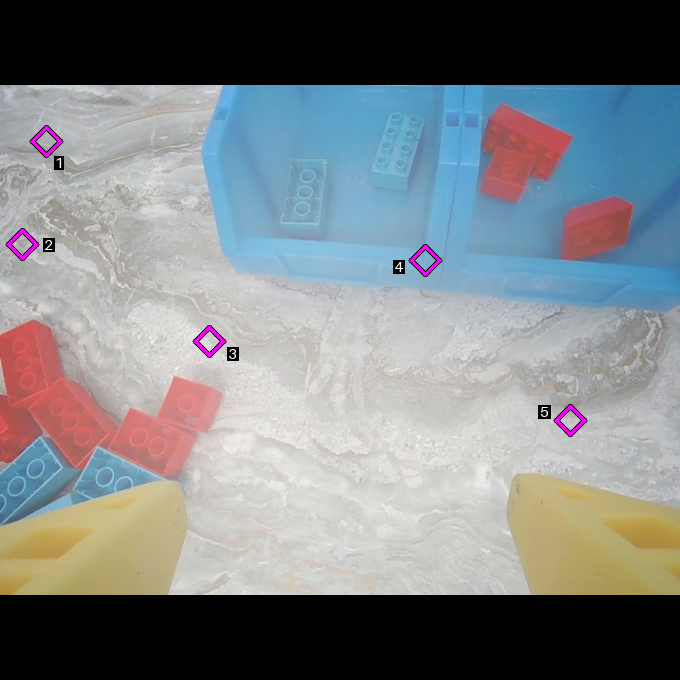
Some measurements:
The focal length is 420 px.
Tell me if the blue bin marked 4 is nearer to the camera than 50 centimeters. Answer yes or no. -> yes
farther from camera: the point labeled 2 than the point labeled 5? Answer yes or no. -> yes
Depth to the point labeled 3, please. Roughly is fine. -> 33 centimeters
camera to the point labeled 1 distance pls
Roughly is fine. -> 42 centimeters
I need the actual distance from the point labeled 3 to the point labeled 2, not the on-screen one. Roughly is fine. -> 22 centimeters
